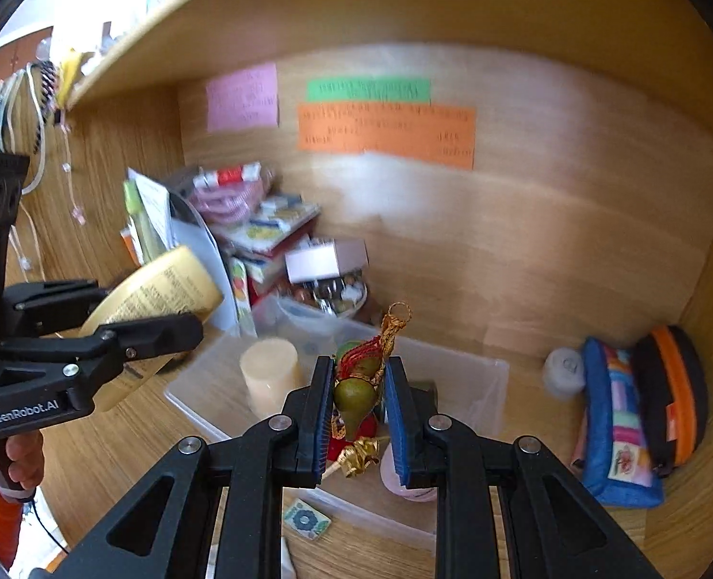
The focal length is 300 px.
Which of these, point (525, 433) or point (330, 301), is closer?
point (525, 433)

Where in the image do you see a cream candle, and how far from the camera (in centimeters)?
[270,373], 23.5 centimeters

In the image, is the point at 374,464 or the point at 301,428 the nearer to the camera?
the point at 301,428

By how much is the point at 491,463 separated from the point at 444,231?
27.8 centimetres

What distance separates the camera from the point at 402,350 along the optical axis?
26.6cm

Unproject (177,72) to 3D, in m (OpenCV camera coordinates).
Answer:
(-0.229, -0.280, 0.249)

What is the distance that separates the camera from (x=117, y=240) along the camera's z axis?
1.155 feet

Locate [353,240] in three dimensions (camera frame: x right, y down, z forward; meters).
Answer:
(-0.003, -0.057, 0.344)

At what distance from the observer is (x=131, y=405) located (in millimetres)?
257

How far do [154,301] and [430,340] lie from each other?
1.066 feet

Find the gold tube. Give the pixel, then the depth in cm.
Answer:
[160, 302], 11.3 cm

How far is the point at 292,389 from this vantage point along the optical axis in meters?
0.244

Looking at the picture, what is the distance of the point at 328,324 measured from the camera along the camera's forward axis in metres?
0.299

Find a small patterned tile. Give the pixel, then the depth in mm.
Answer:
(308, 519), 177 mm

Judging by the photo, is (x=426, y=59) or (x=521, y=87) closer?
(x=521, y=87)

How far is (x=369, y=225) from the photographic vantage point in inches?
13.84

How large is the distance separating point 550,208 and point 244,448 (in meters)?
0.311

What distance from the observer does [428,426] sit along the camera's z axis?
7.7 centimetres

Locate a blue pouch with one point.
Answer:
[614,421]

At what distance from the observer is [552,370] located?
28.1cm

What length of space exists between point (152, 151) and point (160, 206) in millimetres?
230
